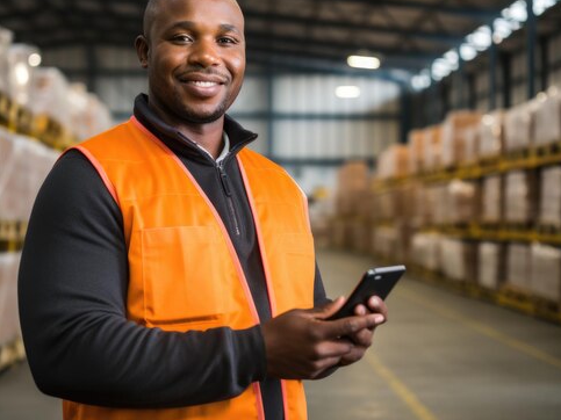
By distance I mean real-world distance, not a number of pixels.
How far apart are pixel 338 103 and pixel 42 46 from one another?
10.6 metres

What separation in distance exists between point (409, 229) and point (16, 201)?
37.1 feet

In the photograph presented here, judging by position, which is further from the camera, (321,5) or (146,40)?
(321,5)

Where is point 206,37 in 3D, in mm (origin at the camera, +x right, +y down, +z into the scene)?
(-148, -343, 1679)

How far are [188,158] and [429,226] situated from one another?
13.8m

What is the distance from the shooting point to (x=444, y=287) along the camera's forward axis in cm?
1395

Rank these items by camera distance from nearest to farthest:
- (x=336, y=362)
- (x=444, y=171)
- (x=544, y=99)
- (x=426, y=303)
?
(x=336, y=362) → (x=544, y=99) → (x=426, y=303) → (x=444, y=171)

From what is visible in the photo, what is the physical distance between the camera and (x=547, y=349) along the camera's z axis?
7803mm

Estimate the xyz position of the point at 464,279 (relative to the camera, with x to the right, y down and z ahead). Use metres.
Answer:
(2.70, 1.02, 12.62)

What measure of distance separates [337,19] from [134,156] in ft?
72.0

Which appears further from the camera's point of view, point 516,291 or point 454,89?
point 454,89

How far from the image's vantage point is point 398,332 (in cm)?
895

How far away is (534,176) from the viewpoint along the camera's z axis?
1028 cm

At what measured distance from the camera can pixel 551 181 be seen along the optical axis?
933cm

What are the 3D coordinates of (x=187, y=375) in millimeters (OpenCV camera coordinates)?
(-159, 282, 1449)

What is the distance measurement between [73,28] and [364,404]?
80.2ft

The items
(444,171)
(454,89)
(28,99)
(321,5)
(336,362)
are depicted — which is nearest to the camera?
(336,362)

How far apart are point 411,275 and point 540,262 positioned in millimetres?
6888

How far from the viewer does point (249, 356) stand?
57.6 inches

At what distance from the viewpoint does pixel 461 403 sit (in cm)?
570

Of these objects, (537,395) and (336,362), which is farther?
(537,395)

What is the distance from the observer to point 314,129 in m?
30.6

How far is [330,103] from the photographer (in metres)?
30.6
